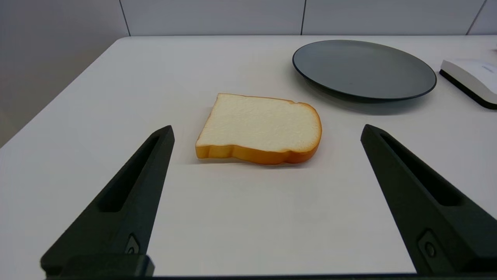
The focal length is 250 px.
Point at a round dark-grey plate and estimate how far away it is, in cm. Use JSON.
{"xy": [366, 70], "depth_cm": 43.2}
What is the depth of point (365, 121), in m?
0.334
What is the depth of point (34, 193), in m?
0.244
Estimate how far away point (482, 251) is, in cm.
6.2
